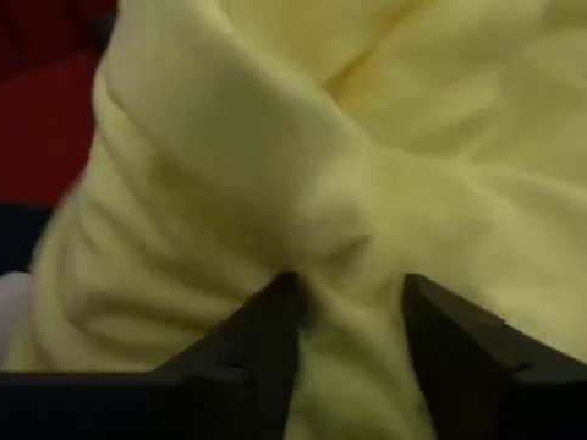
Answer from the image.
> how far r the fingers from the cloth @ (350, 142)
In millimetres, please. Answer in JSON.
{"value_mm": 41}
